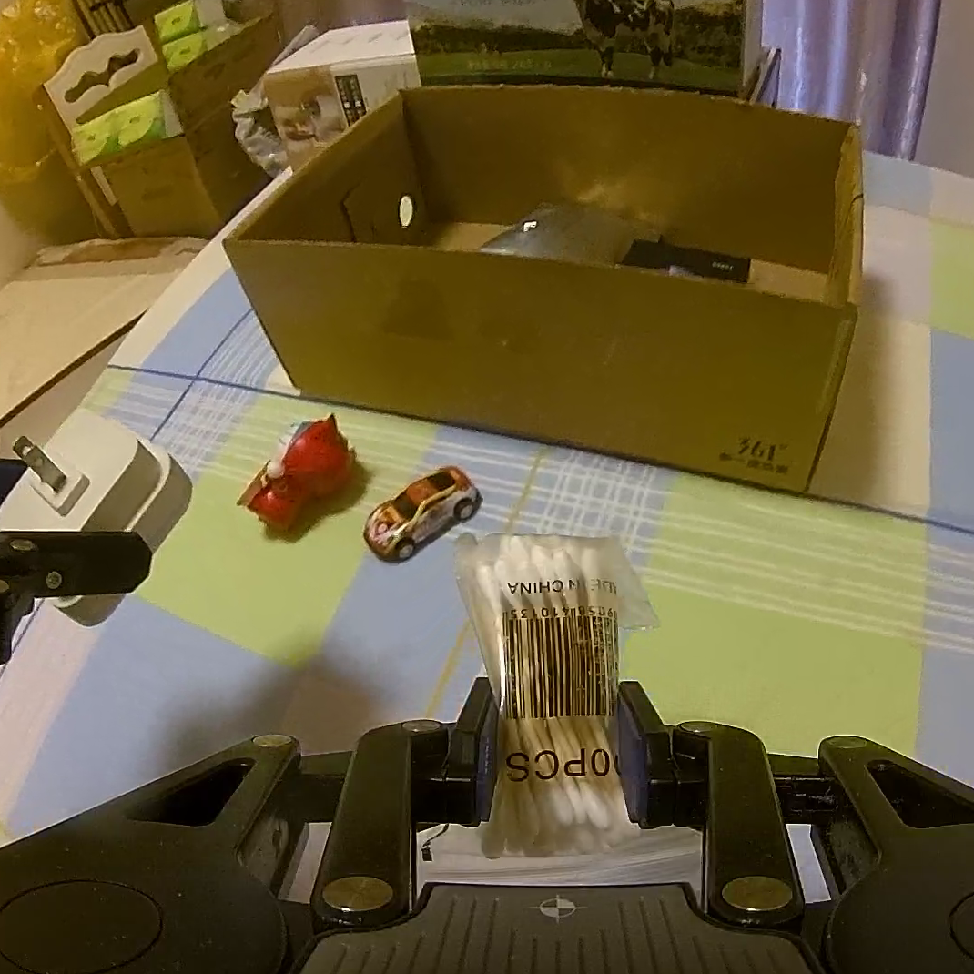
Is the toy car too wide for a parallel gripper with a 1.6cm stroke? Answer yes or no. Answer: yes
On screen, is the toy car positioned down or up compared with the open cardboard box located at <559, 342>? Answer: down
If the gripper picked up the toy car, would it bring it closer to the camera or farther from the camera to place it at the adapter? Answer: closer
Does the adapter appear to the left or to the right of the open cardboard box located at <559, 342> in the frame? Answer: left
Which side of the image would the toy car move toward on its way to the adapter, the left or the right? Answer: left
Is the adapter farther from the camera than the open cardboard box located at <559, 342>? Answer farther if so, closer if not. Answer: closer
